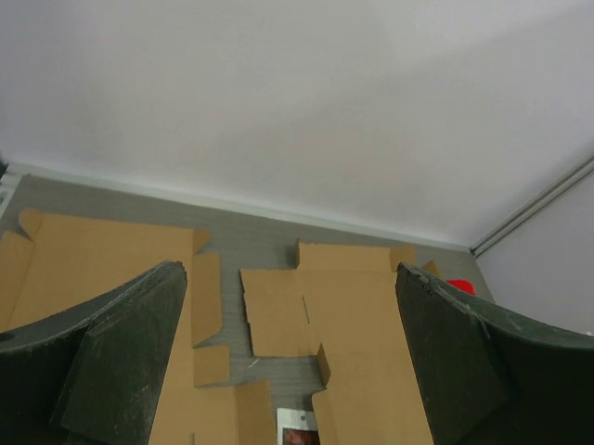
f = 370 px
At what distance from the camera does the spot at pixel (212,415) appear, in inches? 21.0
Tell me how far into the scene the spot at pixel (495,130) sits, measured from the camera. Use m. 0.745
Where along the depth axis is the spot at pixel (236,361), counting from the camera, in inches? 23.6
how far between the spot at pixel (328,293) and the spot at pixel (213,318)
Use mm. 249
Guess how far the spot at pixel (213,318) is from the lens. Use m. 0.621
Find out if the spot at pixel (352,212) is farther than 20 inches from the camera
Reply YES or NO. YES
